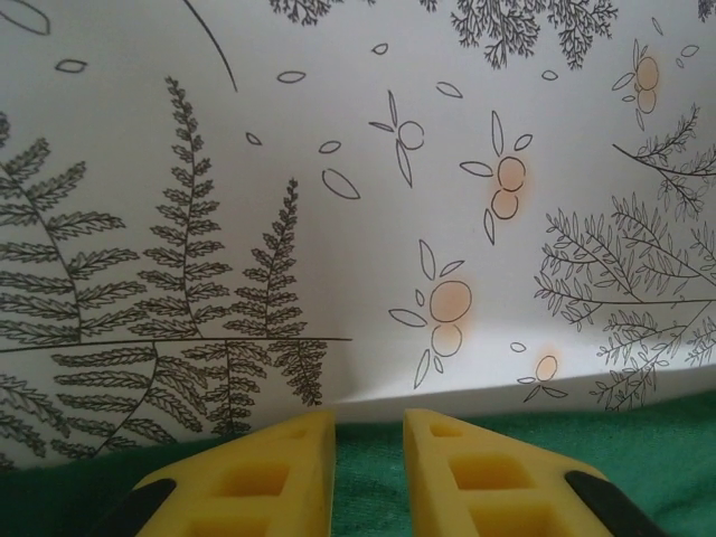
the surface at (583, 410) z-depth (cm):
13.9
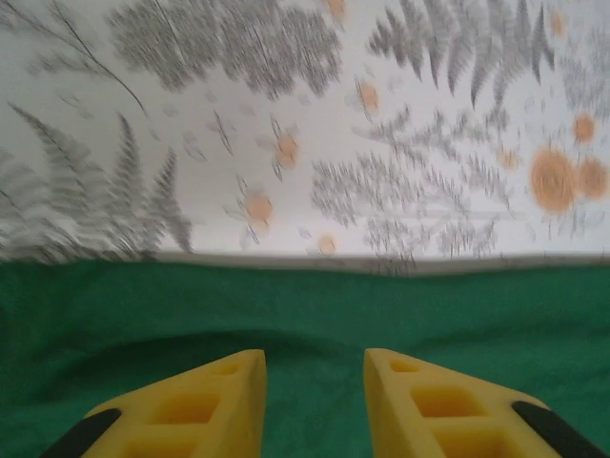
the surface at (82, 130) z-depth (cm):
16.9
